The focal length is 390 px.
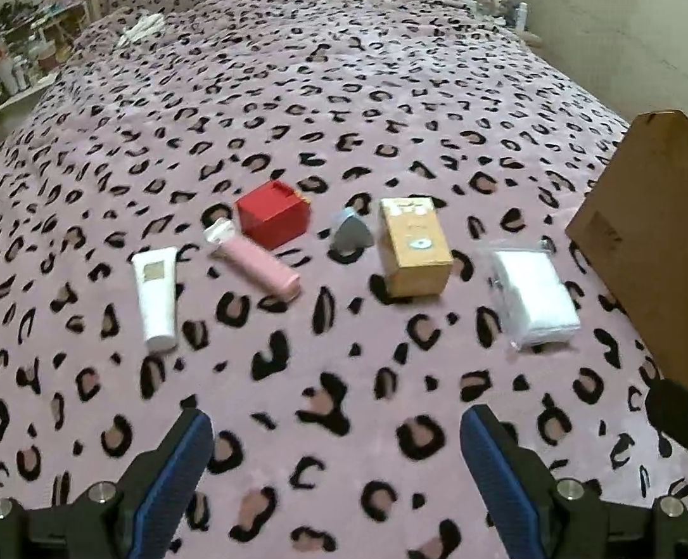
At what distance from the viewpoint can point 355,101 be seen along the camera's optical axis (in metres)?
0.553

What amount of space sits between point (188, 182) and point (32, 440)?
0.331 meters

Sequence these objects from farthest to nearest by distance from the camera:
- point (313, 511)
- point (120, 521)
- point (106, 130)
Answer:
point (106, 130) > point (313, 511) > point (120, 521)

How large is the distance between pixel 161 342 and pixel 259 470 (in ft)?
0.432

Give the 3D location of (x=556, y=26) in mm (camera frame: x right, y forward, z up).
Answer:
(965, 1303, 1170)

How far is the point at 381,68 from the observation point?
658 mm

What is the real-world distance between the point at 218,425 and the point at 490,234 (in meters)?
0.309

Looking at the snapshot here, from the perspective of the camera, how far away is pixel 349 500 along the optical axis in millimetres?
241

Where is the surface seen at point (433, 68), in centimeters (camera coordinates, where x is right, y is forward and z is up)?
(17.4, 66.4, 41.1)

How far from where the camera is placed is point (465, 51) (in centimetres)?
77.8

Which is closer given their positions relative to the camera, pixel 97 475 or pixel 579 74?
pixel 97 475

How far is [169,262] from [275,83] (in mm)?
407

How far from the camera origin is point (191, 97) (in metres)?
0.590

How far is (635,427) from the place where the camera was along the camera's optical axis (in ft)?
0.859

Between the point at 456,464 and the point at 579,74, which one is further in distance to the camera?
the point at 579,74

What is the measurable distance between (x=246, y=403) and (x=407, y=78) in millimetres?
599

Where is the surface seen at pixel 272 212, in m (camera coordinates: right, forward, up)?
(-0.065, 0.345, 0.061)

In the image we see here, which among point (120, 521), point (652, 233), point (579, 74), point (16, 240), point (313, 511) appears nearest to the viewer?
point (120, 521)

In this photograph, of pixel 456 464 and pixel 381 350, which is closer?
pixel 456 464

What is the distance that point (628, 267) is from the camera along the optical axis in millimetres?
309

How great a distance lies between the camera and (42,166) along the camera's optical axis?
47.6cm

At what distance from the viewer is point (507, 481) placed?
0.077 metres

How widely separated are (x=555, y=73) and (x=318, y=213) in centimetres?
77.8
